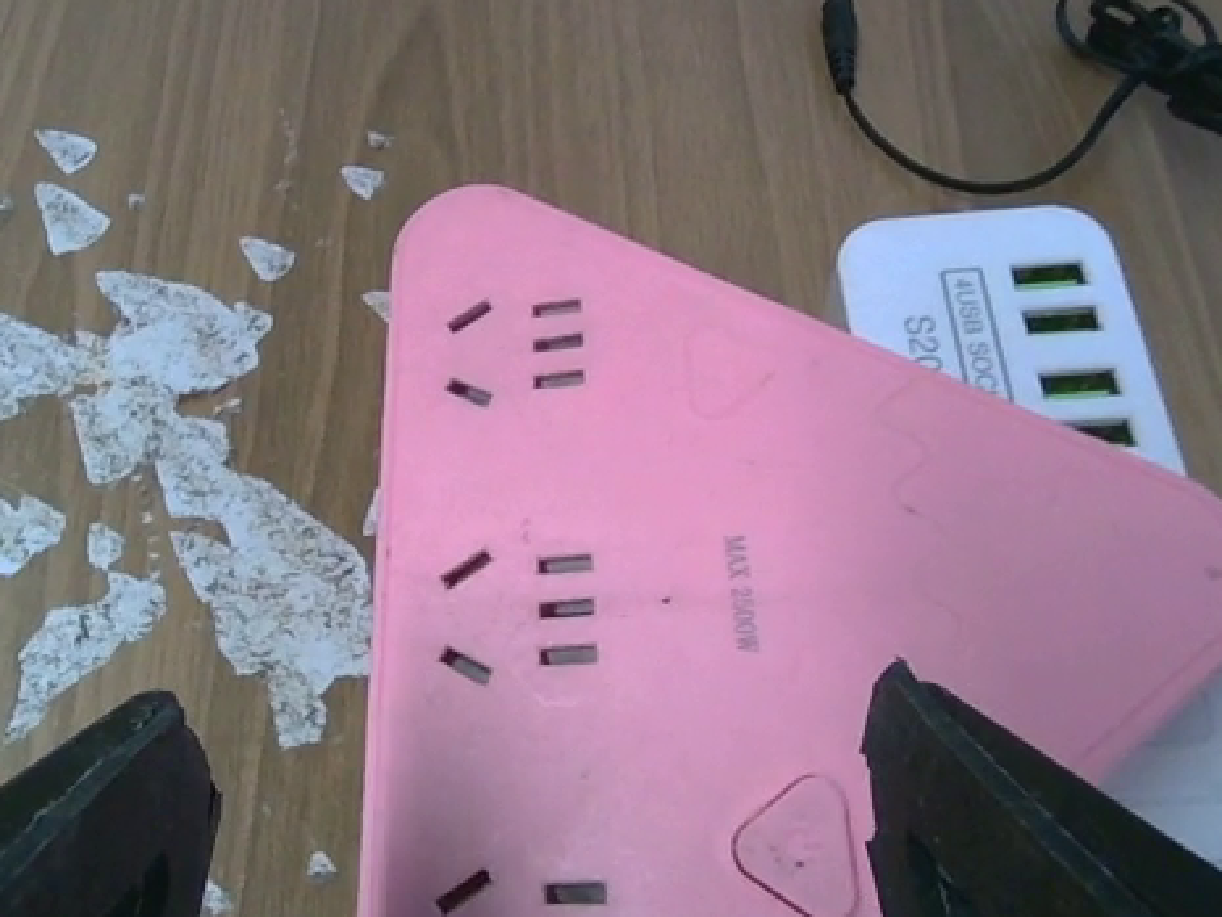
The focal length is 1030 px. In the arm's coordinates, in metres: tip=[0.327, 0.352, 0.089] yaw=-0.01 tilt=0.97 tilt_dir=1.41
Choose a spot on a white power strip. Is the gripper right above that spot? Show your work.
White power strip: pixel (999, 298)
Spot straight below the gripper: (477, 799)
Gap right in the image ≈ 0.091 m
Gap up in the image ≈ 0.084 m
Image right, in the arm's axes = (cos(yaw), sin(yaw)) = (cos(-0.01), sin(-0.01)) = (1.000, -0.010)
Image up, in the arm's axes = (-sin(yaw), cos(yaw)) = (0.010, 1.000)
Move = gap right × image right + gap up × image up = 0.091 × (1.000, -0.010) + 0.084 × (0.010, 1.000) = (0.092, 0.083) m
Goal = tip + move = (0.327, 0.352) + (0.092, 0.083) = (0.419, 0.435) m
Distance to move = √(0.092² + 0.083²) = 0.124 m
Lined up (within 0.02 m)? 0.124 ≥ 0.02, so no
